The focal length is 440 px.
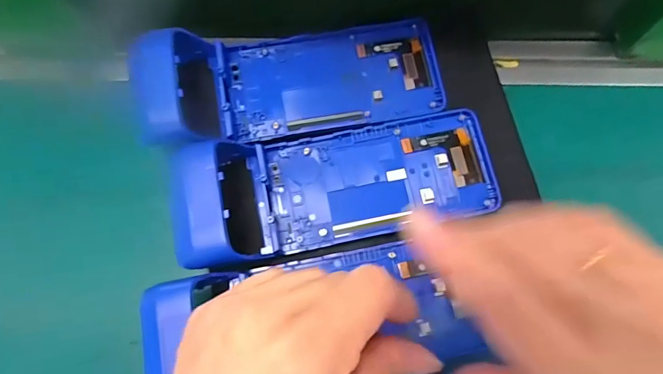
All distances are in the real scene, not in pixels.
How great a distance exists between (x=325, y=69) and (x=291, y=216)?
0.119 m

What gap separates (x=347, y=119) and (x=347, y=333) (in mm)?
219

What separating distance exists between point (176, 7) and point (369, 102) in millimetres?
200

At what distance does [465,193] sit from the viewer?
321 mm

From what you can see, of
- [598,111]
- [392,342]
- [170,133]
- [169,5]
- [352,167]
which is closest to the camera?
[392,342]

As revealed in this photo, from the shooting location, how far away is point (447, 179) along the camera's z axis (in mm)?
323

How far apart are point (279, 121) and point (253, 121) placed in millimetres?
19

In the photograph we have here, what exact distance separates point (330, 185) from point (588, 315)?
206 millimetres

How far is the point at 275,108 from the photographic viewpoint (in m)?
0.332

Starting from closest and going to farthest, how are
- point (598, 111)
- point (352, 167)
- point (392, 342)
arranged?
point (392, 342) < point (352, 167) < point (598, 111)

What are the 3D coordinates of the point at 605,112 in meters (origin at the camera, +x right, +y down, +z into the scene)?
(0.392, -0.106, 0.624)

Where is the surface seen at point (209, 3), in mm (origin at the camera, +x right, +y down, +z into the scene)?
(-111, -167, 399)

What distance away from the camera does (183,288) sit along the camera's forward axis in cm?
26.0

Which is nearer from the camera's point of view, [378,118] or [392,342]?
[392,342]

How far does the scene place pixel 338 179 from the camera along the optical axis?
1.053 feet

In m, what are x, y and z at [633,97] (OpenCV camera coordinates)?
(0.403, -0.119, 0.584)

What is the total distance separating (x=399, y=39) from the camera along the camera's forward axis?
345 mm

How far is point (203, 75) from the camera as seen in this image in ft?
1.151

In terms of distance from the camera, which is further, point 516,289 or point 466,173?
point 466,173

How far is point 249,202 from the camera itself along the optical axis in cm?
32.4

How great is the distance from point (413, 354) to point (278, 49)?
10.05 inches

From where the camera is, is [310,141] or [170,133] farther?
[310,141]

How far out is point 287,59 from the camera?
34.2cm
